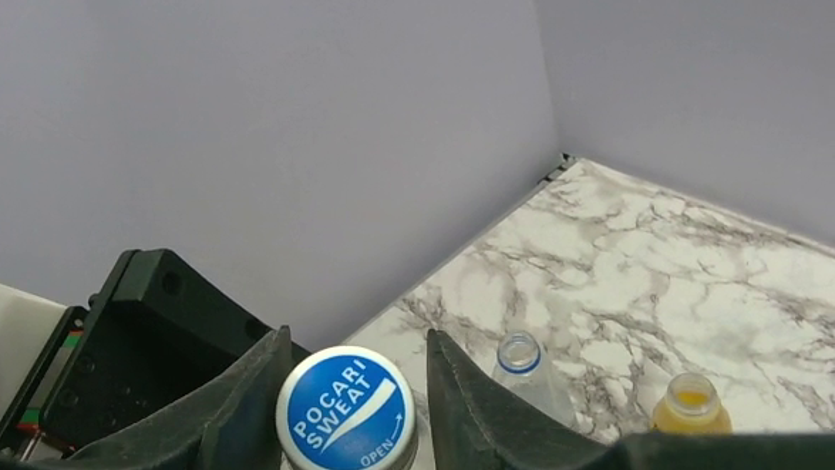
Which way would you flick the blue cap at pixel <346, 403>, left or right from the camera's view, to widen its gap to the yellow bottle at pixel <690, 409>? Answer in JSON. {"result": "left"}
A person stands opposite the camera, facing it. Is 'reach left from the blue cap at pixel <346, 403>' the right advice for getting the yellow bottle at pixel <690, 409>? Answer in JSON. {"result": "yes"}
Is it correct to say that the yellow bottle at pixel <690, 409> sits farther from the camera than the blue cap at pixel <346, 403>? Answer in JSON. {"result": "yes"}
